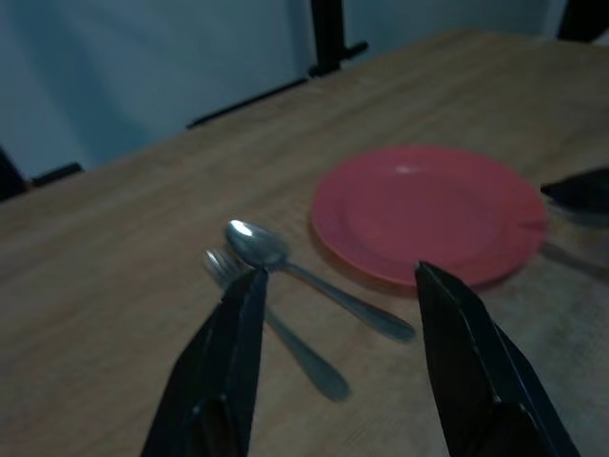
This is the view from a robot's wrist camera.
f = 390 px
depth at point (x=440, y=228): 35.9 centimetres
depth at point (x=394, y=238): 35.4 centimetres
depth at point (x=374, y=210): 38.6 centimetres
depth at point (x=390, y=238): 35.4 centimetres
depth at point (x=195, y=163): 49.4 centimetres
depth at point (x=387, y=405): 24.3 centimetres
